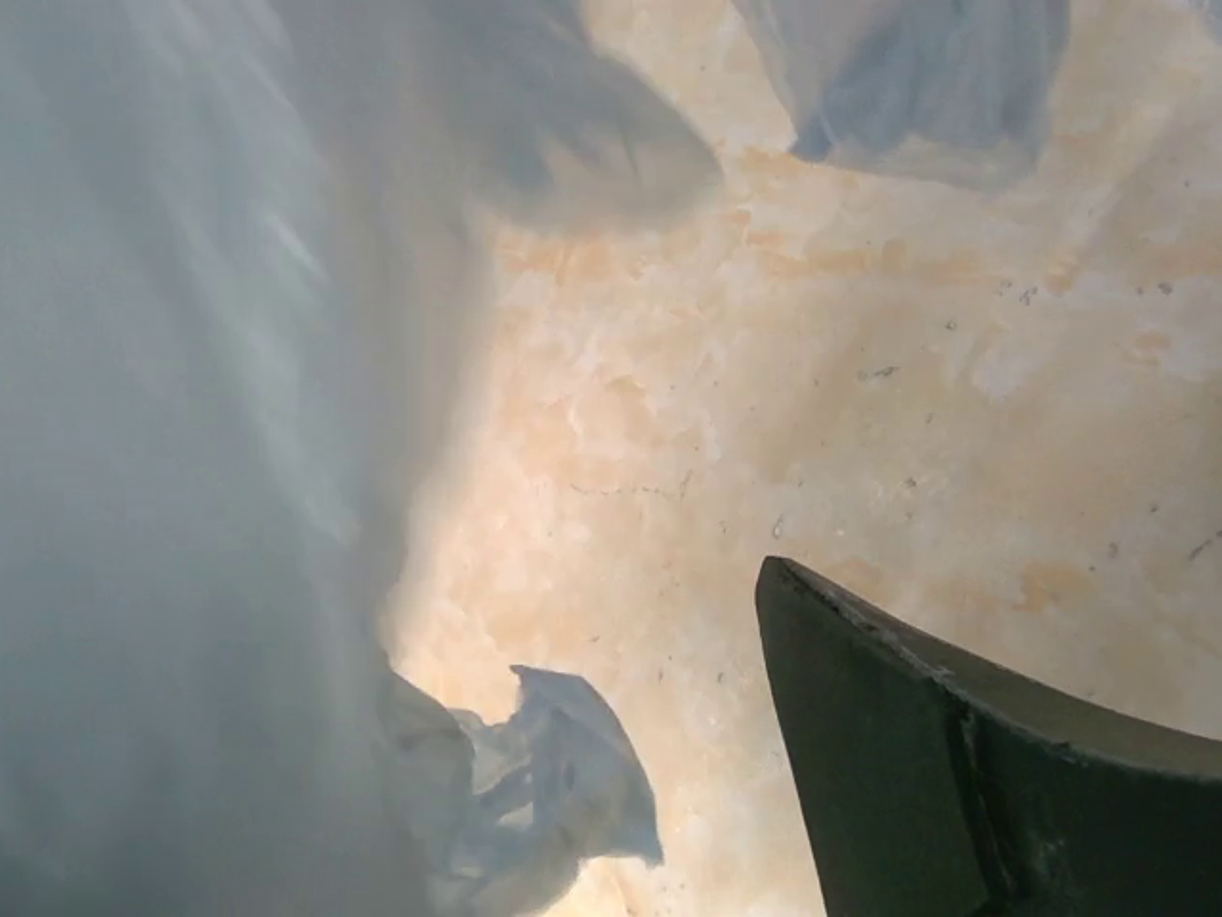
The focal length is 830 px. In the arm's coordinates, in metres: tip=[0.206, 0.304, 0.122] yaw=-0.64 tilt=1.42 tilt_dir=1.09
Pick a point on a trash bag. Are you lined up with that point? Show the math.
Trash bag: at (905, 77)
Spot straight below the gripper: (819, 678)
Offset right in the picture: about 0.064 m
Offset up in the picture: about 0.169 m
Picture right, in the arm's axes = (cos(yaw), sin(yaw)) = (cos(-0.64), sin(-0.64)) = (0.802, -0.597)
Picture up, in the arm's axes = (-sin(yaw), cos(yaw)) = (0.597, 0.802)
Move = offset right * picture right + offset up * picture up = 0.064 * (0.802, -0.597) + 0.169 * (0.597, 0.802) = (0.152, 0.097) m
Target = tip + move = (0.206, 0.304) + (0.152, 0.097) = (0.358, 0.401) m
Distance to move = sqrt(0.152^2 + 0.097^2) = 0.180 m
Lined up (within 0.02 m)? 0.180 >= 0.02, so no
